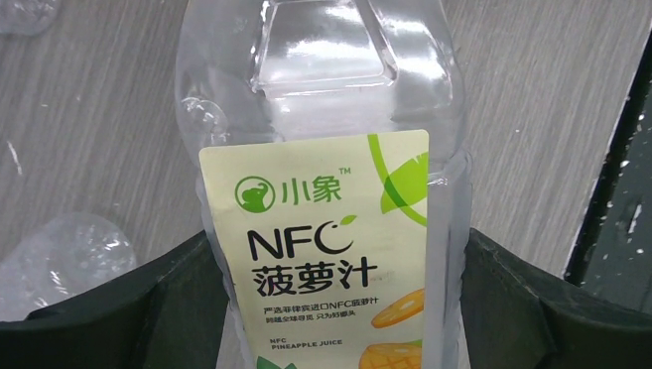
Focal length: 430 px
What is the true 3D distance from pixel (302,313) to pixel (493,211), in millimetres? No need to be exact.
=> about 192 millimeters
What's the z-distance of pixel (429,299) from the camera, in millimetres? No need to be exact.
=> about 117 millimeters
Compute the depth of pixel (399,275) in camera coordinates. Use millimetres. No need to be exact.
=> about 111 millimeters
